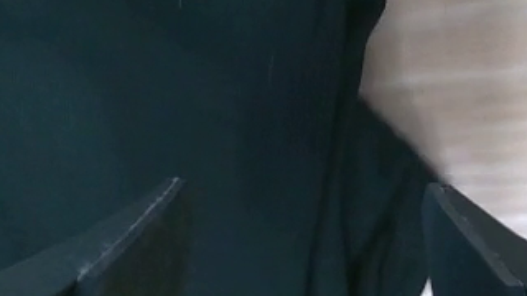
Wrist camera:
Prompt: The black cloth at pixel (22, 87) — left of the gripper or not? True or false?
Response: true

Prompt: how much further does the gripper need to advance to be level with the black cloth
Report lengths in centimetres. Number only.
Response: 7.1

